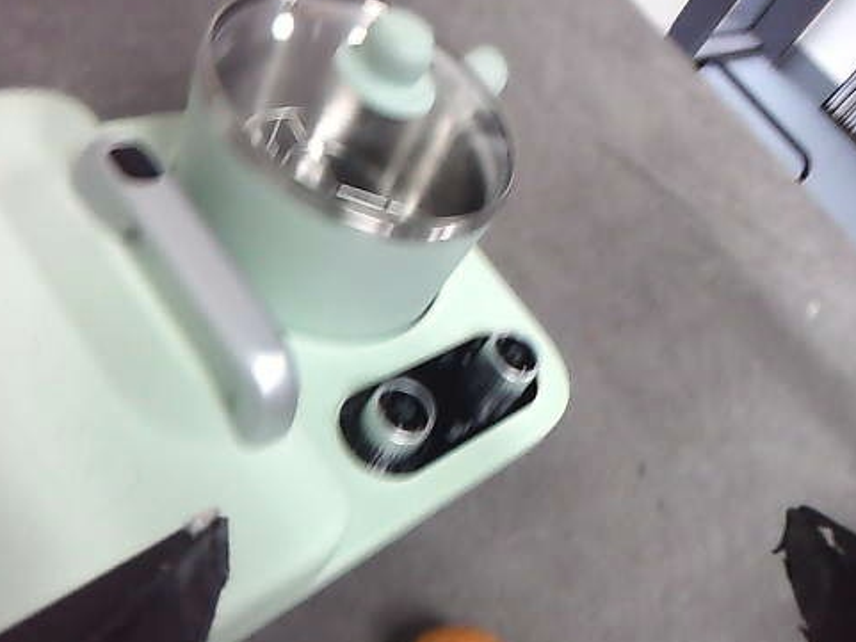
Distance of the lid from the lens in m?
0.368

How big is the lid along its longest side in m?
0.157

